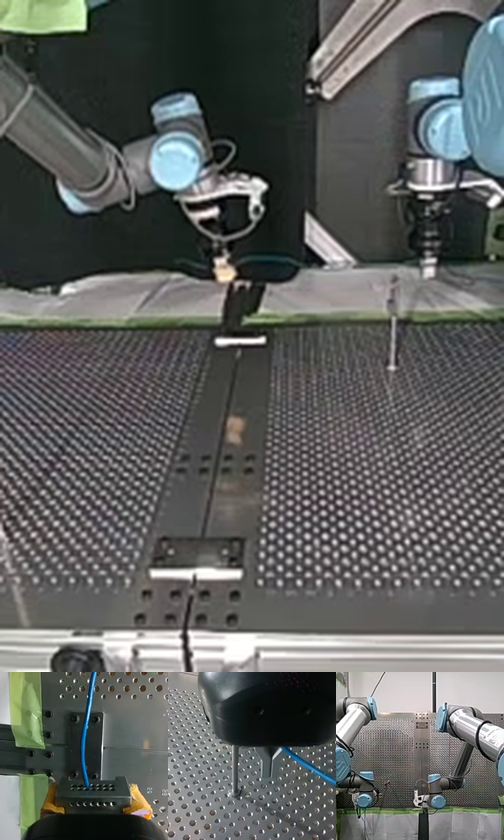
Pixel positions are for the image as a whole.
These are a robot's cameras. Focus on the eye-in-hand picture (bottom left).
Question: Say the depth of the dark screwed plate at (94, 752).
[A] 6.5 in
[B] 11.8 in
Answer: [B]

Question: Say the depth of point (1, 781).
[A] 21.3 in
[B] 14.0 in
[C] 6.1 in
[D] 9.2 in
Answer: [B]

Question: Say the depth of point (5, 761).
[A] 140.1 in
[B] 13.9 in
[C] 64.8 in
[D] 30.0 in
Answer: [B]

